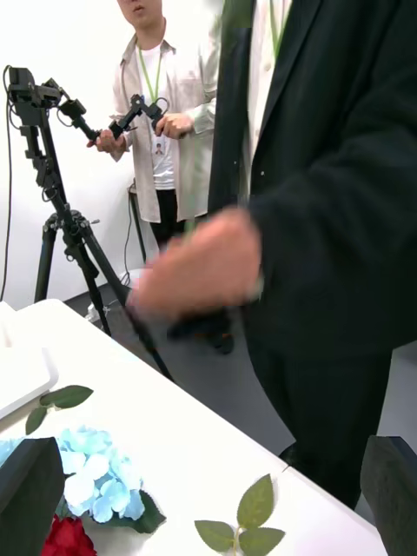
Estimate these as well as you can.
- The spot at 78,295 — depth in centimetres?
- ~267 cm
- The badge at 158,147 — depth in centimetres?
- ~160 cm
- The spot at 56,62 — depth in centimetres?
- ~202 cm
